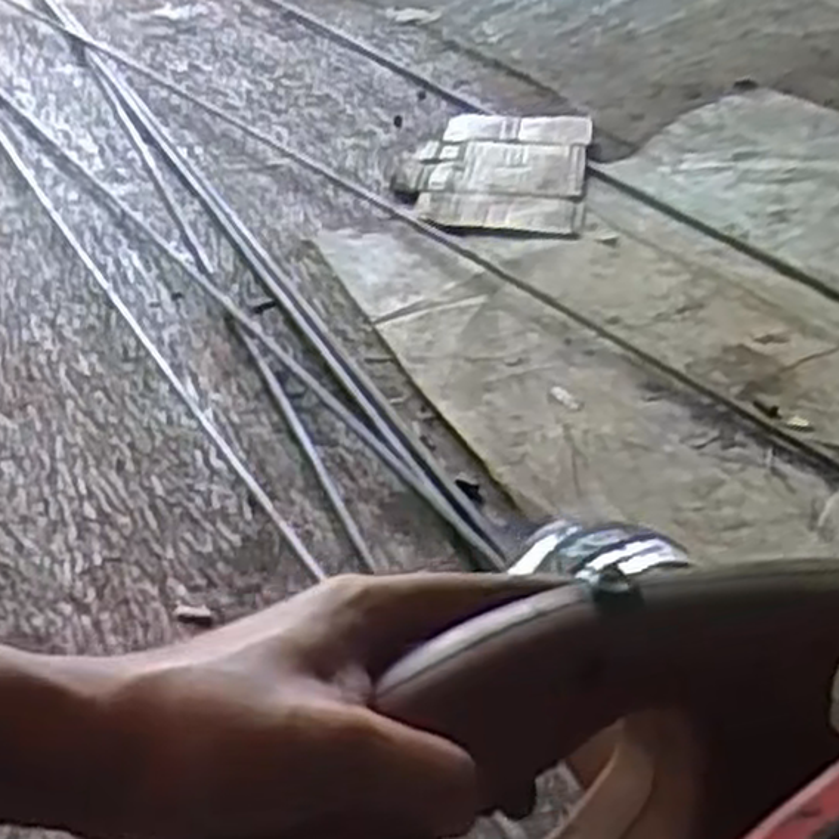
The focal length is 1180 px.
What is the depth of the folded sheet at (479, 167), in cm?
173.1
